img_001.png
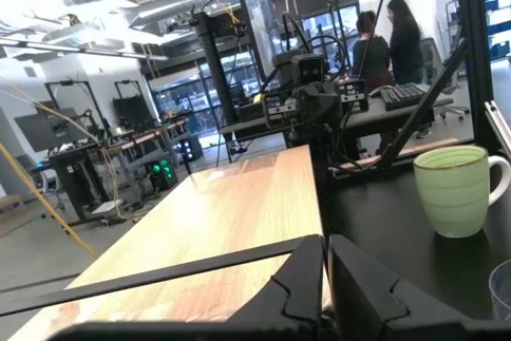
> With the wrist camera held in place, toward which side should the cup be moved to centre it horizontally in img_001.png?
left
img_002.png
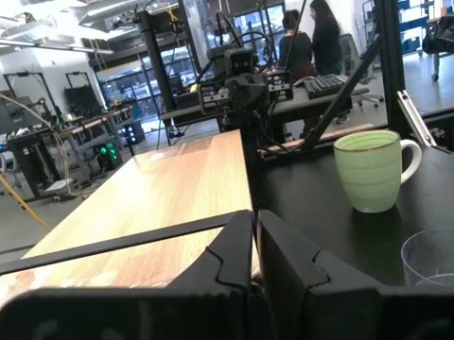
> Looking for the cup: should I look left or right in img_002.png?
right
